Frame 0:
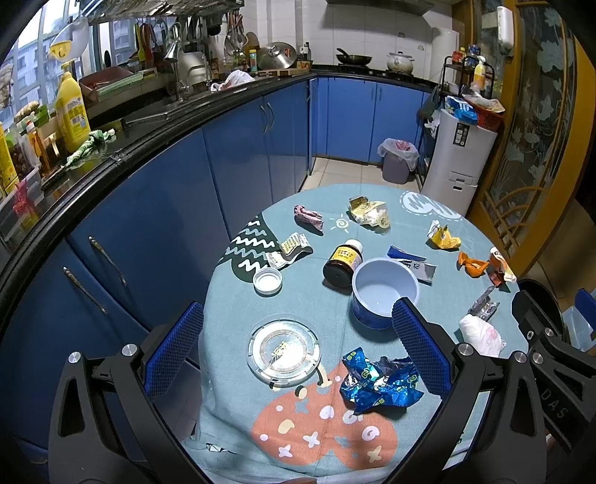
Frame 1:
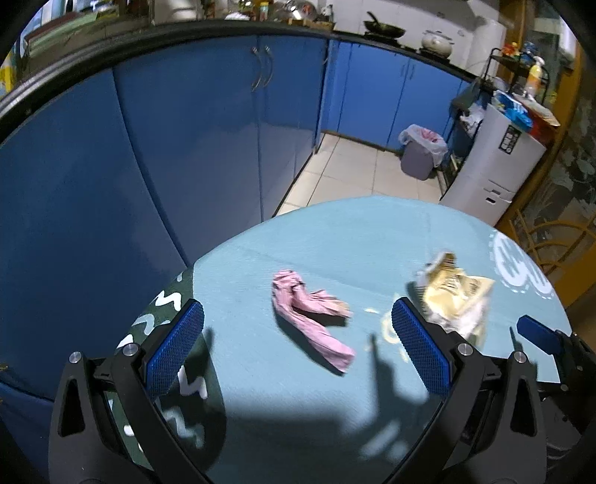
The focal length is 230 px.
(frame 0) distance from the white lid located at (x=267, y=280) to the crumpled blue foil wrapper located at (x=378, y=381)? 7.8 inches
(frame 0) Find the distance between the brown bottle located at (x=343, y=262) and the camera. 11.3 inches
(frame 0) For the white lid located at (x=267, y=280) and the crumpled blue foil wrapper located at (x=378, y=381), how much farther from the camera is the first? 4.8 inches
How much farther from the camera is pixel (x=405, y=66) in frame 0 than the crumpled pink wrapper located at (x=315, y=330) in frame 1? 47.5 inches
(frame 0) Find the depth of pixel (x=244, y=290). 12.2 inches
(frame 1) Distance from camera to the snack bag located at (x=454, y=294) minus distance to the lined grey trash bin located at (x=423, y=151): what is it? -41.5 inches
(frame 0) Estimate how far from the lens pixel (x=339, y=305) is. 11.5 inches
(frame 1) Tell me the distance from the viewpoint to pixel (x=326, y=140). 60.3 inches
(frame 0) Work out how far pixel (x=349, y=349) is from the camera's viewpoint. 9.7 inches
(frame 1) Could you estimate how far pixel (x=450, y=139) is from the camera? 47.6 inches
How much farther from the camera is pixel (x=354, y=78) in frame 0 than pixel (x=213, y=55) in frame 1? 43.1 inches
